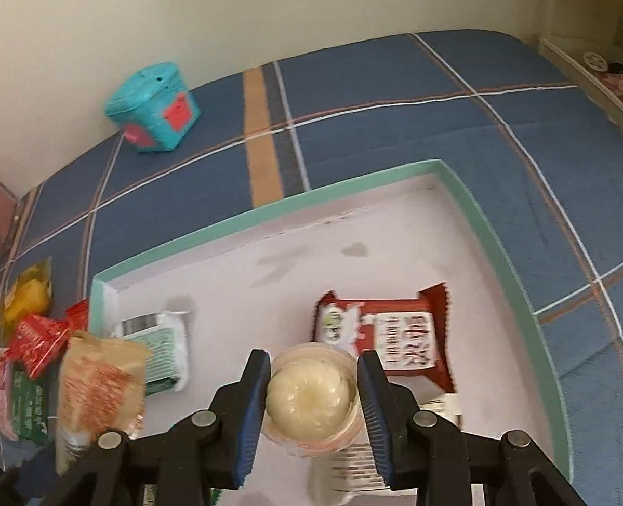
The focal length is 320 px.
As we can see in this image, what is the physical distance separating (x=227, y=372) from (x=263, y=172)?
0.168 m

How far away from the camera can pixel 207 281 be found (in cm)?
23.1

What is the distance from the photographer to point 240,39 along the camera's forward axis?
0.348 meters

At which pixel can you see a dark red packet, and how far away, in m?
(386, 339), 0.163 m

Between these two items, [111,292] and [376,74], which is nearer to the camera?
[111,292]

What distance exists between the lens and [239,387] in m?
0.093

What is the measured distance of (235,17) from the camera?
320 mm

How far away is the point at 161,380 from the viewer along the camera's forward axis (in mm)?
178

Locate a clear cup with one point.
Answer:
(309,388)

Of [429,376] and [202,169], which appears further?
[202,169]

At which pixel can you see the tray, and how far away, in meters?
(470, 254), 0.201 meters

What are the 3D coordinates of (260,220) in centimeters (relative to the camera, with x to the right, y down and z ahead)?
(-3.7, -2.3, 22.7)

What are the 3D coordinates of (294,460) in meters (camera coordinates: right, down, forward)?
(-0.010, 0.123, 0.162)

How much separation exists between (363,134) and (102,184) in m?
0.317

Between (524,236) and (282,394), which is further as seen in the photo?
(524,236)

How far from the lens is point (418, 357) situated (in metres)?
0.155

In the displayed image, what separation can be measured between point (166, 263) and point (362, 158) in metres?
0.182

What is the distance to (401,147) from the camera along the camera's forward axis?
25.6 centimetres

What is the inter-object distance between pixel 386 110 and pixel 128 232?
27.8 centimetres

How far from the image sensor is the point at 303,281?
21.8 centimetres
